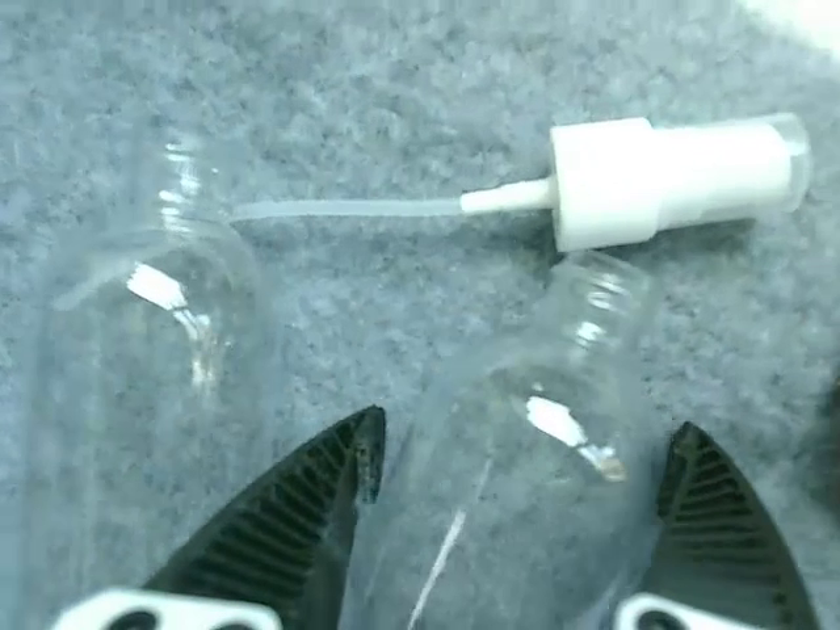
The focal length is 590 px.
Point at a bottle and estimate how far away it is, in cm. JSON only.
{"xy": [515, 515], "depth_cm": 12.2}
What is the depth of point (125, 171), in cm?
13.0
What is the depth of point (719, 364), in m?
0.116
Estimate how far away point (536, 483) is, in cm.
12.1
